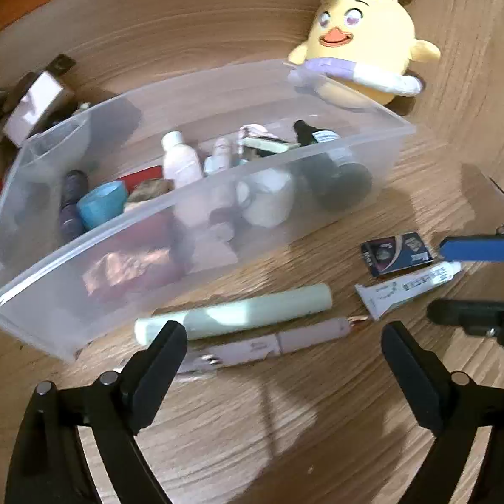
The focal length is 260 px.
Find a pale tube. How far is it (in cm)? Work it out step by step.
Position in the image: (254, 312)
Edges: (230, 302), (236, 331)
Span in the image = sqrt((236 - 230)^2 + (331 - 302)^2) = 30 px
True span: about 1.5 cm
Depth = focal length * true span / span in the image = 260 * 1.5 / 30 = 13.0 cm
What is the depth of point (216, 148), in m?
0.178
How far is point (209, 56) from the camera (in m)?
0.259
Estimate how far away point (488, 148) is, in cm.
24.4
